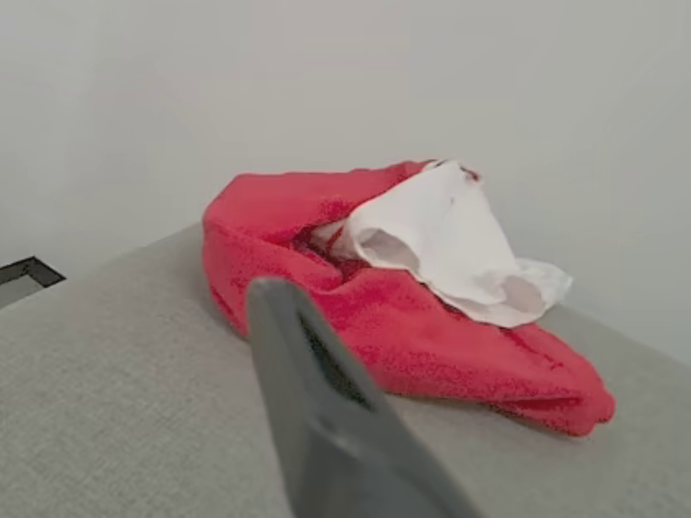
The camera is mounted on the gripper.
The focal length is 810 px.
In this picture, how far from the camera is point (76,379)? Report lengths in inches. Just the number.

13.3

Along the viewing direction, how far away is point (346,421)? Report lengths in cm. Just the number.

8.2

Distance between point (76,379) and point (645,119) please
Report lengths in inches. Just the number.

21.4

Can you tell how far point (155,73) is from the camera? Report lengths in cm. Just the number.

86.0

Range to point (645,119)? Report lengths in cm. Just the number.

72.7

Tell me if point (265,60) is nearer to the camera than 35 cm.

no

